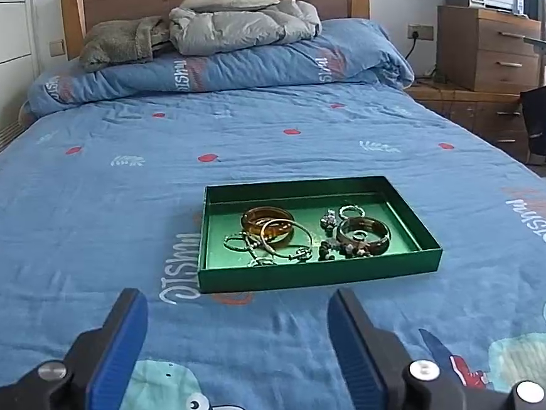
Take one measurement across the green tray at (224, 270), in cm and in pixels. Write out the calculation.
Real size ≈ 31.6 cm
Opposite edges: (201, 240), (424, 226)
Size in pixels = sqrt((424 - 201)^2 + (240 - 226)^2) = 223 px
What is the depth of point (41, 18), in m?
1.738
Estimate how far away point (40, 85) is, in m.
1.356
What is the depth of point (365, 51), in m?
1.426
